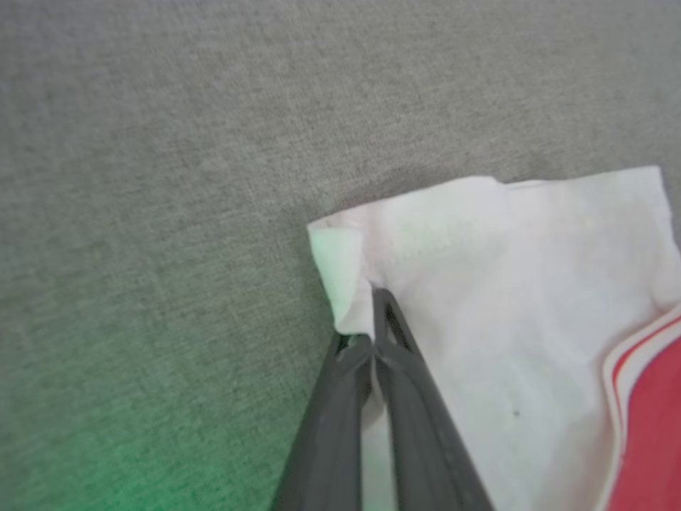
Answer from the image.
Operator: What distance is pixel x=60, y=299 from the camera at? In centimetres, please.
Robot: Roughly 9.8 centimetres from the viewpoint.
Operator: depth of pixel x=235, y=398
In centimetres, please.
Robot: Pixel x=235, y=398 sits about 10.6 centimetres away.
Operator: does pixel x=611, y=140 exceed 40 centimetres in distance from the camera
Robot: No
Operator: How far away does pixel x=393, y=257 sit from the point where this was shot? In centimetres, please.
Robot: I'd estimate 11.1 centimetres.
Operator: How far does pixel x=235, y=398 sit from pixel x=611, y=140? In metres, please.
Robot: Best guess: 0.198 metres.
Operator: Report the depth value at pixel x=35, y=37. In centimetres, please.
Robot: Somewhere near 9.8 centimetres.
